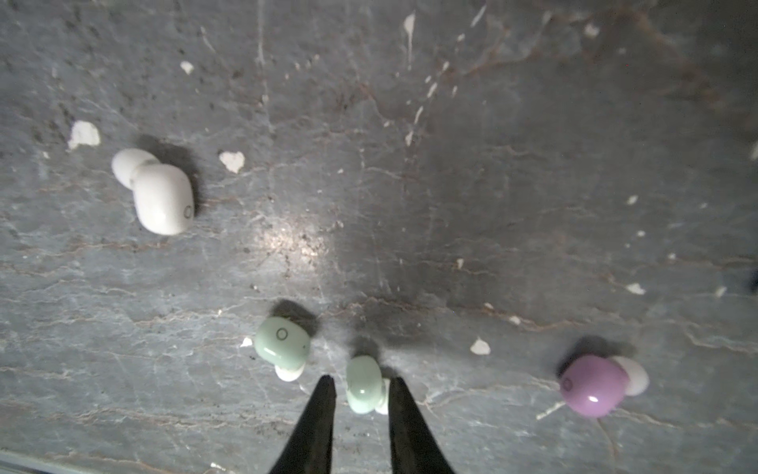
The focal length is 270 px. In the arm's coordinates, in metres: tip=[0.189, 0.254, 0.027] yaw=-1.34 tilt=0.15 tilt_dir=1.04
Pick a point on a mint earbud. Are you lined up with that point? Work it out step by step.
Mint earbud: pixel (363, 383)
Going straight down, the gripper lands at: (363, 364)
Error right in the image: about 0.001 m
Error up in the image: about -0.004 m
Image right, in the arm's axes = (cos(yaw), sin(yaw)) = (cos(-1.34), sin(-1.34)) = (0.229, -0.973)
Image up, in the arm's axes = (-sin(yaw), cos(yaw)) = (0.973, 0.229)
Move = error right * image right + error up * image up = 0.001 * (0.229, -0.973) + (-0.004) * (0.973, 0.229) = (-0.004, -0.002) m
New position = tip + move = (0.189, 0.254) + (-0.004, -0.002) = (0.185, 0.252) m
Length of the move = sqrt((-0.004)^2 + (-0.002)^2) = 0.004 m
Lined up (within 0.02 m)? 0.004 < 0.02, so yes
